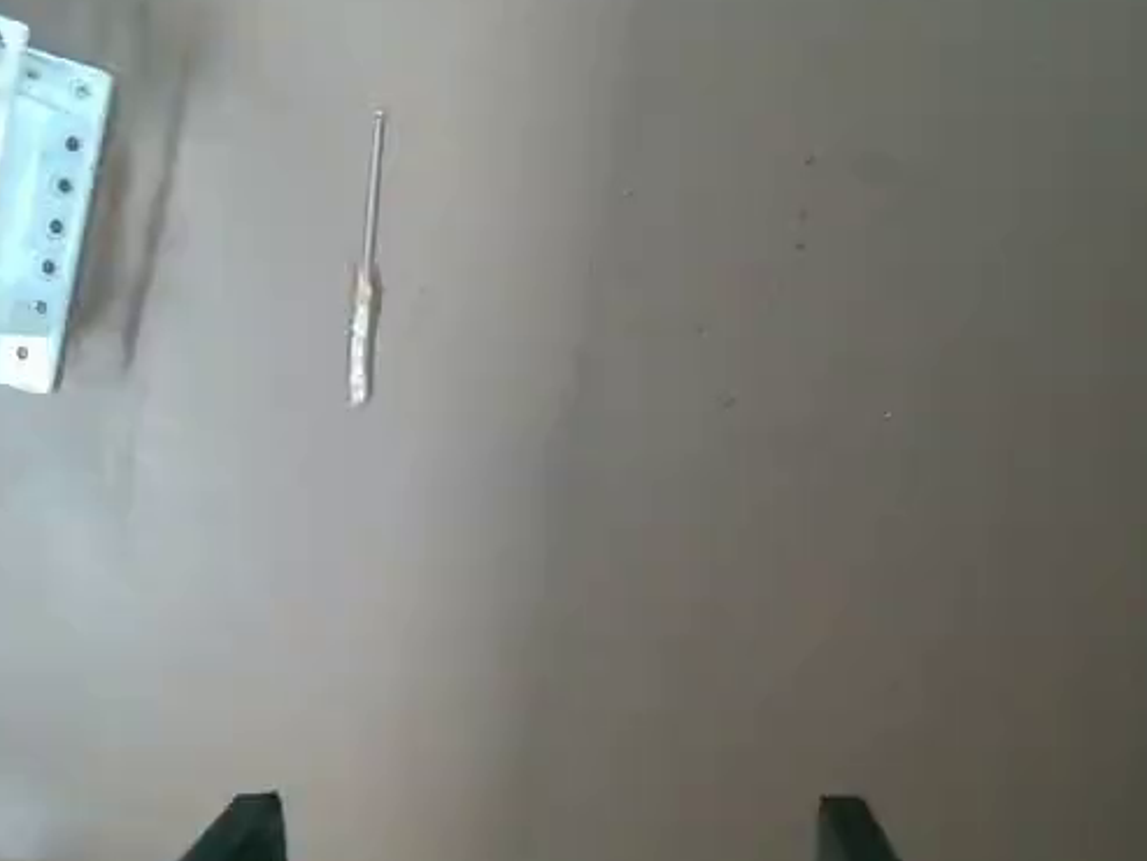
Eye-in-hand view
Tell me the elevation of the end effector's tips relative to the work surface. 48.6 centimeters
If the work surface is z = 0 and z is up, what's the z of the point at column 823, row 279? 0.0 centimeters
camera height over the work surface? 63.1 centimeters
